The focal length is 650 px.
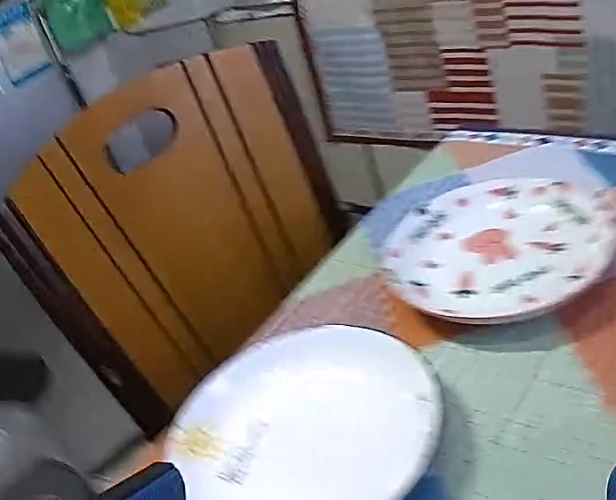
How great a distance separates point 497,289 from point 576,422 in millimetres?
151

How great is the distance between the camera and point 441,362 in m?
0.486

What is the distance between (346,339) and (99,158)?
36.1cm

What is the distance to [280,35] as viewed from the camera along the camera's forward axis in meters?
1.833

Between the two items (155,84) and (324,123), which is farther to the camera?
(324,123)

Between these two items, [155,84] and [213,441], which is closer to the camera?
[213,441]

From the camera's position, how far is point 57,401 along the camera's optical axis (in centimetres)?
149.0

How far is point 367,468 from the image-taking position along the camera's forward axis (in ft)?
1.385

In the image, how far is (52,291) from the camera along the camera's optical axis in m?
0.644

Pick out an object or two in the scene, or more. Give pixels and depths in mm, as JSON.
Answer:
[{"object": "orange wooden chair", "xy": [162, 227], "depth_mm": 744}]

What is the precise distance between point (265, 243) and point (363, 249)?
21.0 cm

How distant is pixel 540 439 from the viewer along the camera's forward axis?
1.298 ft

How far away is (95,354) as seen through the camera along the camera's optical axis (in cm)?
67.3

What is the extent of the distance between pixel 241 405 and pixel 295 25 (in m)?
1.474

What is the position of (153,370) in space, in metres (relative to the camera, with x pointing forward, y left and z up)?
(0.725, 0.175, -0.132)

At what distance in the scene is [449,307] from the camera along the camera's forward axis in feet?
1.701

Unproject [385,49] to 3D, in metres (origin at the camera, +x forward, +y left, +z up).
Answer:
(1.641, -0.187, 0.515)

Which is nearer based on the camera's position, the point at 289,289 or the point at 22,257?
the point at 22,257
